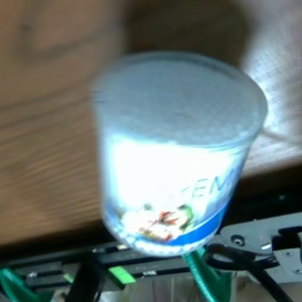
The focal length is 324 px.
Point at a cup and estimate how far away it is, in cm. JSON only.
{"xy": [172, 146], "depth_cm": 12.5}
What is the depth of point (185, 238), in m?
0.158
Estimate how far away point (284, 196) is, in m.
0.209
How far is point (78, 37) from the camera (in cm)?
19.0
